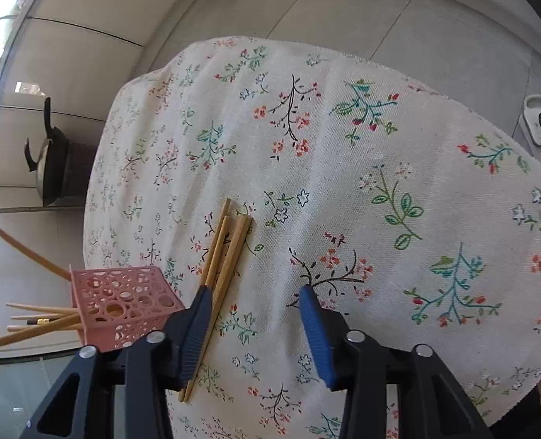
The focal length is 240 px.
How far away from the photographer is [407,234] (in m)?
0.107

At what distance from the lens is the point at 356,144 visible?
12.2cm

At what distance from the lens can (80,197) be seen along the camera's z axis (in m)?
0.751

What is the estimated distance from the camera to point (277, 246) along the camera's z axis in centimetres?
15.0

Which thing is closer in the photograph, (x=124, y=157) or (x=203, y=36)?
(x=124, y=157)

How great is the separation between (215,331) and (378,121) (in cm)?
19.3

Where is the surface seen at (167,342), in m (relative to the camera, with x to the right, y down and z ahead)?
(-0.036, 0.044, 0.071)

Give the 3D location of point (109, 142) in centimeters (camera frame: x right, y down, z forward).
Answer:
(-28.5, -14.4, 34.0)

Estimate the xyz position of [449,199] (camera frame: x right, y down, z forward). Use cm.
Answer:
(9.0, -1.1, 9.4)

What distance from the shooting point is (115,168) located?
308 millimetres

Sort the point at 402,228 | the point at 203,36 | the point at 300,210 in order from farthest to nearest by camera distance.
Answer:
1. the point at 203,36
2. the point at 300,210
3. the point at 402,228

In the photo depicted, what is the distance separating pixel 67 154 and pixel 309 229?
97.6 cm

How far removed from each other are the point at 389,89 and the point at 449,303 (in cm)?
12.0

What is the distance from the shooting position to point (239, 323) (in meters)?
0.165

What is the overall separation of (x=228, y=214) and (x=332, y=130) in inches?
3.68

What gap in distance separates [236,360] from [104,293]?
128mm

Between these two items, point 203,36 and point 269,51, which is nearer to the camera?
point 269,51

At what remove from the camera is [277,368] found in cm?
14.6

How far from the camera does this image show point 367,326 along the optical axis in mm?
116

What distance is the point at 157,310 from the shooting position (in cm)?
18.6

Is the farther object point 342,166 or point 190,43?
point 190,43

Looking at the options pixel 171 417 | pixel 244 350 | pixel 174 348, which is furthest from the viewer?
pixel 171 417

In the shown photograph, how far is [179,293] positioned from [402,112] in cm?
23.0
